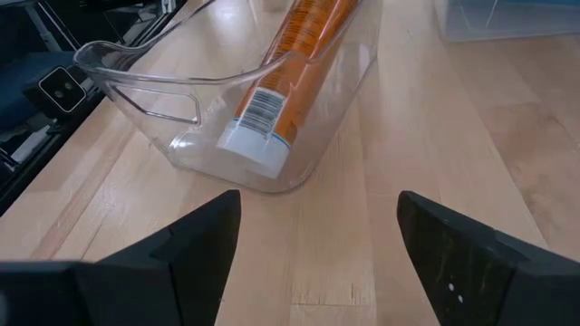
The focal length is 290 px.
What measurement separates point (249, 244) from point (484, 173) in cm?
16.6

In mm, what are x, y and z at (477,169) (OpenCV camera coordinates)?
(129, 4, 201)

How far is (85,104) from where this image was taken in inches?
14.59

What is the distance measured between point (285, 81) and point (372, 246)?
121mm

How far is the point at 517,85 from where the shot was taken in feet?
0.82

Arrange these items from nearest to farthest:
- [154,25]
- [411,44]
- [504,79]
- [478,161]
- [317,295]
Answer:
[317,295], [478,161], [504,79], [411,44], [154,25]

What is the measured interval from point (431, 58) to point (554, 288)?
0.30m

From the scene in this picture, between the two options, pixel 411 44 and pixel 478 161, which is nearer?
pixel 478 161

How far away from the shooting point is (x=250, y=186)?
0.759 ft

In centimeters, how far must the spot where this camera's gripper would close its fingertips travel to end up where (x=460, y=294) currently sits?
5.0

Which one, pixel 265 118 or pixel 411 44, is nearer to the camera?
pixel 265 118

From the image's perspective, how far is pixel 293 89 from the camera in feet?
0.66

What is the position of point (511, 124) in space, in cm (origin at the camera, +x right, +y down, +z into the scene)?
(16.9, -3.0, 22.2)

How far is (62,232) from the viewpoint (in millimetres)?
242

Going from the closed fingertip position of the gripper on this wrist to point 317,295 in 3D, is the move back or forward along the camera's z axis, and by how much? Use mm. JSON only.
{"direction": "forward", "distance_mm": 56}

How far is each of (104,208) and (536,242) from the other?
1.013ft

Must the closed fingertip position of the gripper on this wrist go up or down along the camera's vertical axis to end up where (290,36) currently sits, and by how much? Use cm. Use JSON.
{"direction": "up", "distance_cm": 11.3}

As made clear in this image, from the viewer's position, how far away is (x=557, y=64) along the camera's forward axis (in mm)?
257

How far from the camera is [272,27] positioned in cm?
43.5

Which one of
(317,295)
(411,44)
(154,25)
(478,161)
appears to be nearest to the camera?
(317,295)

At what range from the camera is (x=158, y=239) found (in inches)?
2.70

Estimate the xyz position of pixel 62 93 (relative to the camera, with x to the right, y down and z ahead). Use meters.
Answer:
(-0.270, -0.084, 0.345)

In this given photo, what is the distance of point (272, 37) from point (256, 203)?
0.28 m

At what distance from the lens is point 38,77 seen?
0.33 meters

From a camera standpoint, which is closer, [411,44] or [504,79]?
[504,79]

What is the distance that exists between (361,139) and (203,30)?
37.5 centimetres

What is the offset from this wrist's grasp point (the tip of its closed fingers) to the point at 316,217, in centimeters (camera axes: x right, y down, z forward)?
(0.7, 1.8, 9.1)
